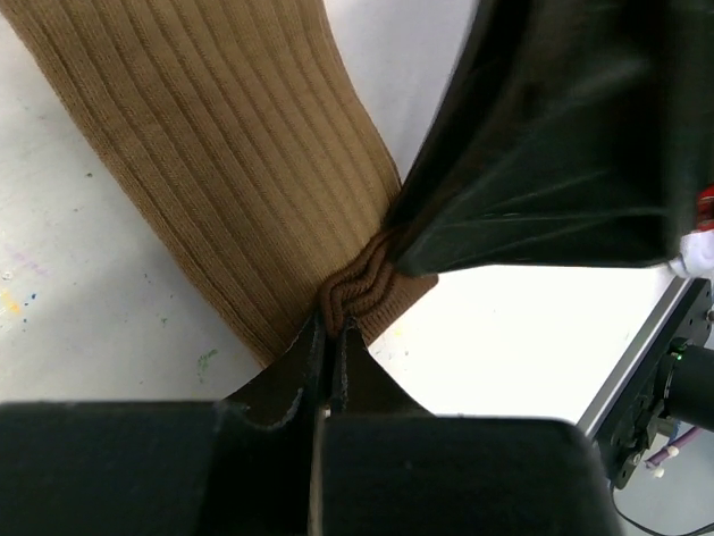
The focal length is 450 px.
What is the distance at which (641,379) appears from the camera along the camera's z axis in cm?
33.9

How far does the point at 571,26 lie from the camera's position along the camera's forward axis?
0.227 feet

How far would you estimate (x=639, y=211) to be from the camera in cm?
10.3

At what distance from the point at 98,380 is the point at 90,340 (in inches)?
0.46

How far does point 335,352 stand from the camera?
0.357ft

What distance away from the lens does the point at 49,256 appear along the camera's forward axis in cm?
10.6

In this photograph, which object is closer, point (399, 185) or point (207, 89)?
point (207, 89)

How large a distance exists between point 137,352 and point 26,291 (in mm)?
31

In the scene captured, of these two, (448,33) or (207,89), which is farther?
(448,33)

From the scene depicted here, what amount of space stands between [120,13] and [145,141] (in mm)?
30

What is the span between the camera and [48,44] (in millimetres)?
98

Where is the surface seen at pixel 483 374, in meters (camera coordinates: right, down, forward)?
(0.064, 0.054, 0.225)

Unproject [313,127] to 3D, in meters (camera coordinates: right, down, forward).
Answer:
(-0.014, -0.045, 0.141)

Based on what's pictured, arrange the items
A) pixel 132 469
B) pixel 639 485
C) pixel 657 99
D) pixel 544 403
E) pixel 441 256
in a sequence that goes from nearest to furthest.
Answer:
1. pixel 132 469
2. pixel 657 99
3. pixel 441 256
4. pixel 544 403
5. pixel 639 485

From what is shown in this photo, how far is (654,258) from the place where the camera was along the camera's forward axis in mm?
116

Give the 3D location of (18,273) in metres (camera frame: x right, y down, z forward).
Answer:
(-0.080, 0.001, 0.103)

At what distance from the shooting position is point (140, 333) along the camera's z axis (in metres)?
0.12

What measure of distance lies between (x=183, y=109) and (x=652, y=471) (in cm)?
47.9

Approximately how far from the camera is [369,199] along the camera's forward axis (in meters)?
0.15

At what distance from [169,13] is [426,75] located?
0.314 feet

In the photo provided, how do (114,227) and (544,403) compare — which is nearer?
(114,227)

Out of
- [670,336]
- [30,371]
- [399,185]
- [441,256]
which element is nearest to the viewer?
[30,371]
